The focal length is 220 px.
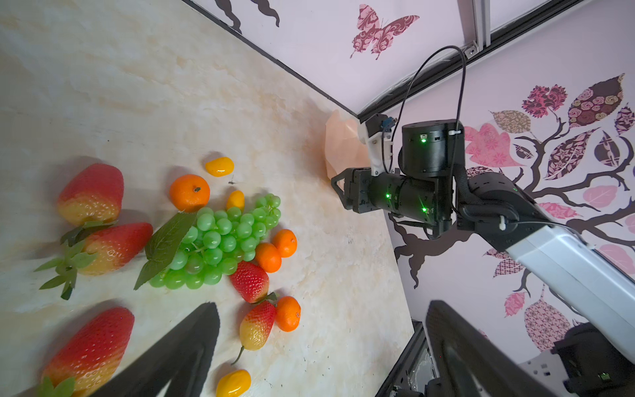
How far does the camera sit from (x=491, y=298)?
2.136 ft

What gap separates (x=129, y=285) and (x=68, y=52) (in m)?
0.231

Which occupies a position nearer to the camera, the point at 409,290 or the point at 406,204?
the point at 406,204

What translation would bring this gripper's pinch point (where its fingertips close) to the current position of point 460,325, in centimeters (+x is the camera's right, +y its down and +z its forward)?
(4.7, -0.8, -2.1)

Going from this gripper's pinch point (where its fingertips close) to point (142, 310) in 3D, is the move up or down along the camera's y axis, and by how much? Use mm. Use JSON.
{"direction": "down", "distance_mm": 59}

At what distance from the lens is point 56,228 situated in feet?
0.613

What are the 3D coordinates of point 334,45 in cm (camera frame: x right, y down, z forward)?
(4.1, -36.2, 59.1)

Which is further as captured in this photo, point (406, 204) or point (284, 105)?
point (284, 105)

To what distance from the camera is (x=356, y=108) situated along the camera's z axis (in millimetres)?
872

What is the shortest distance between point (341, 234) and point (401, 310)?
34.2 centimetres

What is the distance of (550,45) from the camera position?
608 mm

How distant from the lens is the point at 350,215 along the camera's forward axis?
59.0cm

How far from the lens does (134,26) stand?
288mm

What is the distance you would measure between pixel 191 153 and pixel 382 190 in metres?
0.275

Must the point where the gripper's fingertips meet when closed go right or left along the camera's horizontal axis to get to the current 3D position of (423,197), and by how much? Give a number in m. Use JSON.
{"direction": "right", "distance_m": 0.134}

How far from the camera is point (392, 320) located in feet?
1.988

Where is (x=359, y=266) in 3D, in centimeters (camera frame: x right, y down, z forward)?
(10.0, 17.7, 55.1)

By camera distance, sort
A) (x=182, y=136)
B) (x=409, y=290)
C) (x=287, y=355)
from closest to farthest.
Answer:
(x=182, y=136) < (x=287, y=355) < (x=409, y=290)

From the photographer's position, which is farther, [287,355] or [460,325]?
[287,355]

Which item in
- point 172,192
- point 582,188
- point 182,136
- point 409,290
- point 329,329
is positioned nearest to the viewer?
point 172,192

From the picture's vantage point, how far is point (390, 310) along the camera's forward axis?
610 mm

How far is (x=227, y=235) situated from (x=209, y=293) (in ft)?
0.230

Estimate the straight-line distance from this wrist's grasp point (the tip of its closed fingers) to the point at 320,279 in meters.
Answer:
0.349

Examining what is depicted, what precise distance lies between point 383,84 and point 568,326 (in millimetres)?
817

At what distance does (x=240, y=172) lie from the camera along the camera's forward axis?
352 mm

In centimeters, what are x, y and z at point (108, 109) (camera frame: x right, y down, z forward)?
(-22.9, -8.2, 24.0)

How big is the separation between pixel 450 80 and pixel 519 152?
0.299m
